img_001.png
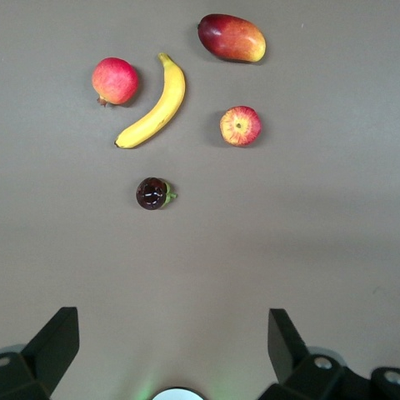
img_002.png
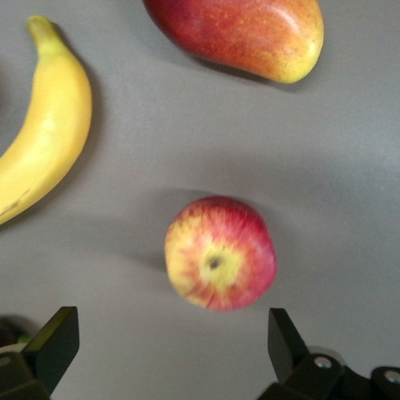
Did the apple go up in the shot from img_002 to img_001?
yes
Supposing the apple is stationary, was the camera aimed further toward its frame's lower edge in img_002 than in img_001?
no
